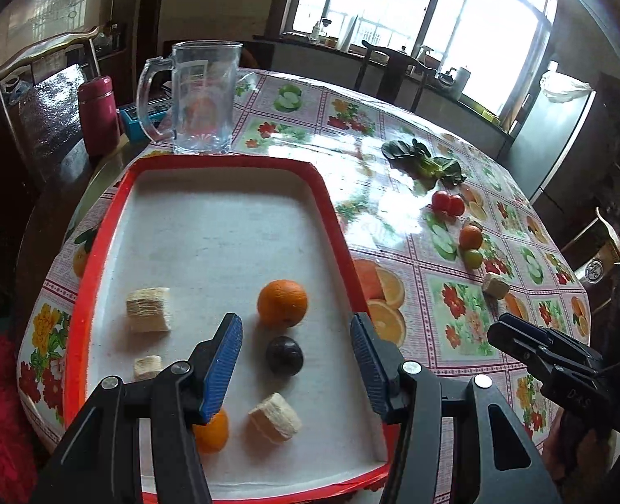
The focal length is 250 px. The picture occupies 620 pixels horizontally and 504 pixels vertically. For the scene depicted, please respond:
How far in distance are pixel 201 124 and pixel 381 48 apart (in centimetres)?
139.6

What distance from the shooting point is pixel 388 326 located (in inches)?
8.08

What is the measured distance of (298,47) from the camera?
3.852 ft

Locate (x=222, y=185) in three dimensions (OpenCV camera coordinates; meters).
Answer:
(-0.094, -0.072, 0.255)

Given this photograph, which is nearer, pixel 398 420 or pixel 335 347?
pixel 398 420

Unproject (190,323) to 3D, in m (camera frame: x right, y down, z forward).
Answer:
(-0.086, 0.051, 0.163)

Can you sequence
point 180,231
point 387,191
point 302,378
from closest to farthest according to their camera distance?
point 302,378, point 180,231, point 387,191

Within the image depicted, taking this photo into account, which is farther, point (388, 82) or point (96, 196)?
point (388, 82)

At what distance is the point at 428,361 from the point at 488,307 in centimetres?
13.8

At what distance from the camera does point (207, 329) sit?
0.16 m

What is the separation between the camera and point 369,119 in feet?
1.44

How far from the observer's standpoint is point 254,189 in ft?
0.87

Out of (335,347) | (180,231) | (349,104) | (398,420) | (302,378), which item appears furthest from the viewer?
(349,104)

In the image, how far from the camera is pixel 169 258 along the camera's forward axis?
0.19 metres

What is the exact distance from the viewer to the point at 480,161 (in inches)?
20.23

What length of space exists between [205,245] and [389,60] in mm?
1514

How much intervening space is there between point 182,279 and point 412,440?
0.19m

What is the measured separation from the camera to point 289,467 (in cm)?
11.8

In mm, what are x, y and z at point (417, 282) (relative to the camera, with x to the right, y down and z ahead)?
(113, 32, 248)

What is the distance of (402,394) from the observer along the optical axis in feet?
0.23

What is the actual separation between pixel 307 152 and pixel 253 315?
10.23 inches

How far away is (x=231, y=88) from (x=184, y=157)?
3.96 inches

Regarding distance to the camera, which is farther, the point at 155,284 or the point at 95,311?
the point at 155,284
